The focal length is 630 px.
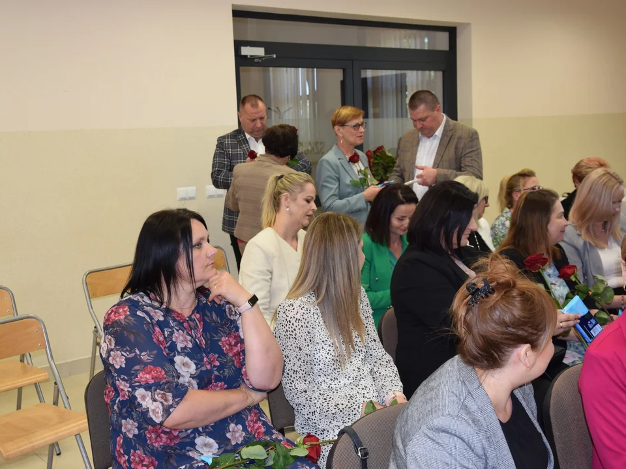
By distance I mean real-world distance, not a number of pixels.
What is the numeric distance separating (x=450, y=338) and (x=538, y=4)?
5.96 meters

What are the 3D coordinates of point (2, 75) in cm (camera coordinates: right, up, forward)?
(-209, 107, 423)

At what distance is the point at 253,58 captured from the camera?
17.8 feet

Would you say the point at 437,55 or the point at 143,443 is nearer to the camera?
the point at 143,443

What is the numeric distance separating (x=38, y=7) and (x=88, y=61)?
461mm

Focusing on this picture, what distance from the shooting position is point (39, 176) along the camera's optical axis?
4.43m

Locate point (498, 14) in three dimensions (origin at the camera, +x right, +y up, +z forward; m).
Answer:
(2.03, 2.41, 6.84)

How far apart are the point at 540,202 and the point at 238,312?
176cm

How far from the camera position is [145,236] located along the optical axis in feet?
6.68

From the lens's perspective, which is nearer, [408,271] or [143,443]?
[143,443]

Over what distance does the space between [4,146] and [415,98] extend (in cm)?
294

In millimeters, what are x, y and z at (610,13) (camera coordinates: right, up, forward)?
(3843, 2858, 8066)

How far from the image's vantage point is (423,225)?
2704mm

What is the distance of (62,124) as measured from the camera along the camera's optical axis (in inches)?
176

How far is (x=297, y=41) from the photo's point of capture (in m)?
5.68

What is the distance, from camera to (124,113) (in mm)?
4702

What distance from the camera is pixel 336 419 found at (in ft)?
7.26

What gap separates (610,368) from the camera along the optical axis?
172 cm

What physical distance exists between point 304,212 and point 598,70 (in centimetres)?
642

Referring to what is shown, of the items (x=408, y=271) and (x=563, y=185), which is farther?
(x=563, y=185)

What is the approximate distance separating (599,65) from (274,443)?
7.87 meters

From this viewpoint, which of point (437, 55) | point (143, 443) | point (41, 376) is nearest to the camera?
point (143, 443)

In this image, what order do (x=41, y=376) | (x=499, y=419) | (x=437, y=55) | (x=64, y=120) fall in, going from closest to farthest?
(x=499, y=419), (x=41, y=376), (x=64, y=120), (x=437, y=55)
